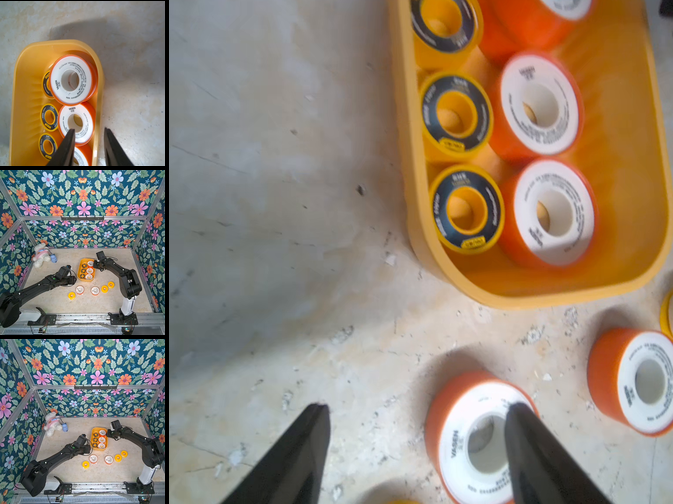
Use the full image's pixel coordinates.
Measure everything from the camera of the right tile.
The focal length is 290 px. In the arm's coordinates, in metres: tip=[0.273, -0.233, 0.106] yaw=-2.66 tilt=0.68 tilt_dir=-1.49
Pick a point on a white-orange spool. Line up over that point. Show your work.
White-orange spool: at (463, 436)
Going straight down, the gripper lands at: (378, 360)
Offset right in the picture ≈ 0.046 m
Offset up in the picture ≈ -0.039 m
Picture right, in the arm's axes = (cos(yaw), sin(yaw)) = (cos(-2.66), sin(-2.66)) = (-0.886, -0.463)
Picture up, in the arm's axes = (-sin(yaw), cos(yaw)) = (0.463, -0.886)
Move = offset right × picture right + offset up × picture up = 0.046 × (-0.886, -0.463) + (-0.039) × (0.463, -0.886) = (-0.059, 0.013) m
New position = tip + move = (0.273, -0.233) + (-0.059, 0.013) = (0.214, -0.220) m
Distance to move = √((-0.059)² + 0.013²) = 0.060 m
Lined up before moving (within 0.02 m)? 0.060 ≥ 0.02, so no
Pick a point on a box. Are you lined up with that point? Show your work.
Box: at (620, 189)
Going straight down, the gripper lands at: (378, 360)
Offset right in the picture ≈ 0.155 m
Offset up in the picture ≈ 0.103 m
Picture right, in the arm's axes = (cos(yaw), sin(yaw)) = (cos(-2.66), sin(-2.66)) = (-0.886, -0.463)
Picture up, in the arm's axes = (-sin(yaw), cos(yaw)) = (0.463, -0.886)
Move = offset right × picture right + offset up × picture up = 0.155 × (-0.886, -0.463) + 0.103 × (0.463, -0.886) = (-0.090, -0.163) m
New position = tip + move = (0.273, -0.233) + (-0.090, -0.163) = (0.183, -0.396) m
Distance to move = √((-0.090)² + (-0.163)²) = 0.186 m
Lined up (within 0.02 m)? 0.186 ≥ 0.02, so no
